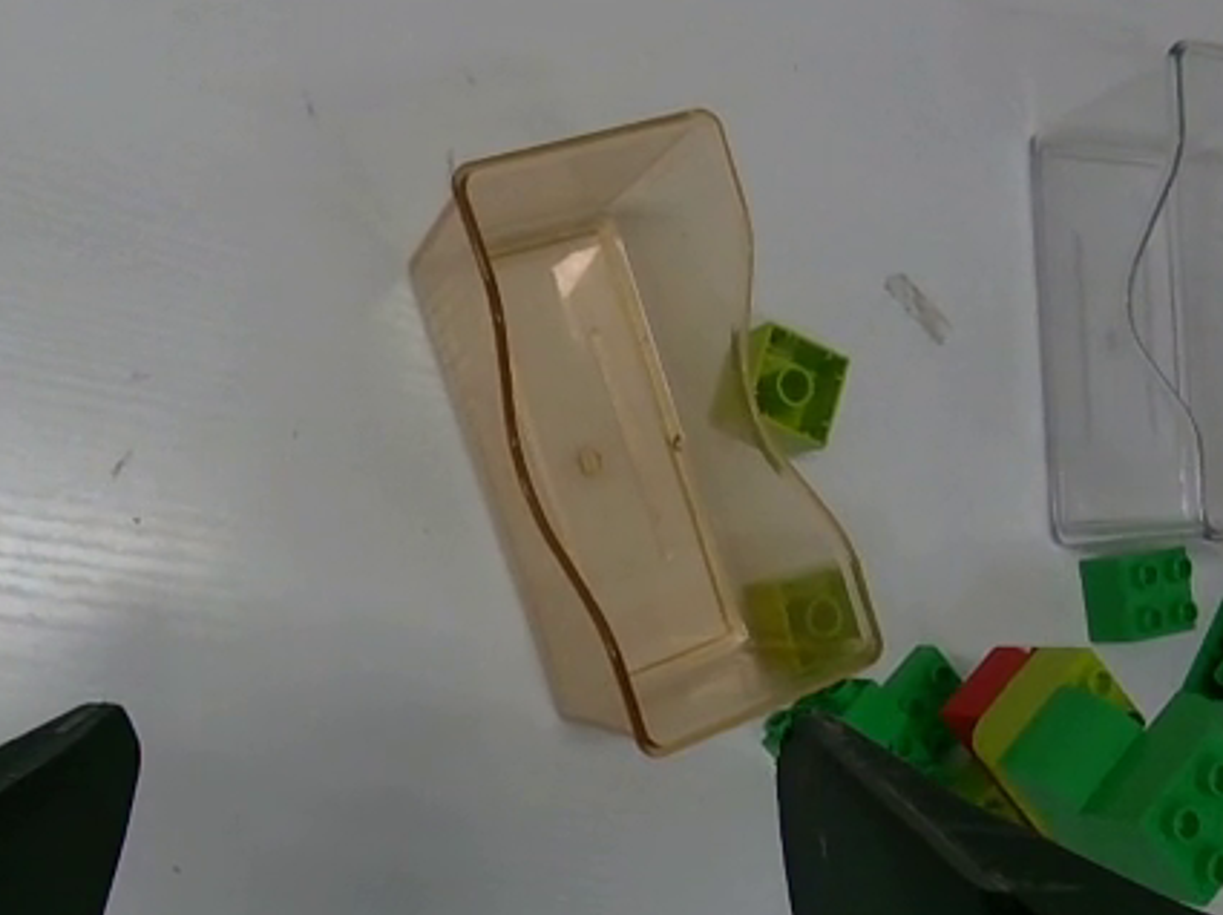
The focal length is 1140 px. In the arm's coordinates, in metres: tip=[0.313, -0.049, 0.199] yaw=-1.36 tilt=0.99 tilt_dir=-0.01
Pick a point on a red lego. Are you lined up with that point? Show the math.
Red lego: at (974, 700)
Going straight down, the gripper lands at: (250, 712)
Offset right in the image ≈ 0.213 m
Offset up in the image ≈ 0.005 m
Image right, in the arm's axes = (cos(yaw), sin(yaw)) = (cos(-1.36), sin(-1.36)) = (0.209, -0.978)
Image up, in the arm's axes = (-sin(yaw), cos(yaw)) = (0.978, 0.209)
Move = offset right · image right + offset up · image up = 0.213 · (0.209, -0.978) + 0.005 · (0.978, 0.209) = (0.049, -0.207) m
New position = tip + move = (0.313, -0.049) + (0.049, -0.207) = (0.362, -0.256) m
Distance to move = √(0.049² + (-0.207)²) = 0.213 m
Lined up (within 0.02 m)? 0.213 ≥ 0.02, so no
